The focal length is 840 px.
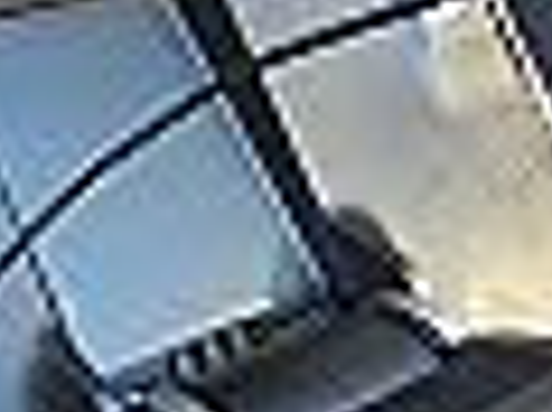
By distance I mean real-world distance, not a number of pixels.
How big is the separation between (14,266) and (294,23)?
0.868 feet

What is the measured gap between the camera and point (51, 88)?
0.54 m

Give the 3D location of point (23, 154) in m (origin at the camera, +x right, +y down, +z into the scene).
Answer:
(-0.156, -0.033, 0.507)

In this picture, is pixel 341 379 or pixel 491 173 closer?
pixel 341 379

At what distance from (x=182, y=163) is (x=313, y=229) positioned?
96mm

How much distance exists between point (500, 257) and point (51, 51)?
1.110ft

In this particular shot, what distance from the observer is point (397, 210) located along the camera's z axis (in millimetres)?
586

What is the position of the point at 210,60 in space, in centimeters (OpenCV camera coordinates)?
(-4.7, -9.9, 59.2)

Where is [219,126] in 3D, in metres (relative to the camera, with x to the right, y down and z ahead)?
(-0.039, -0.053, 0.579)

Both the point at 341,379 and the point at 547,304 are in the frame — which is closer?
the point at 341,379

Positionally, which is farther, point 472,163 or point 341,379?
point 472,163

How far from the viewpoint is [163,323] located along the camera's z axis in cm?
50.4

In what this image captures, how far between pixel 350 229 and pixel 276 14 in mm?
154

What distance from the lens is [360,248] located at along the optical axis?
0.56 metres

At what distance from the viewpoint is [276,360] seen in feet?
1.43

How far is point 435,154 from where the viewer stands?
0.62 metres

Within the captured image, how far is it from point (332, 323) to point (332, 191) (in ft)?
0.39

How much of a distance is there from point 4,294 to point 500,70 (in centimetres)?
41.6

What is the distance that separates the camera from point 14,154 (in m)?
0.50

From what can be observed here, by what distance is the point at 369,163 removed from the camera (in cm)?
58.6

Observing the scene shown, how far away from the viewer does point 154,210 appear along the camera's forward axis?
531mm
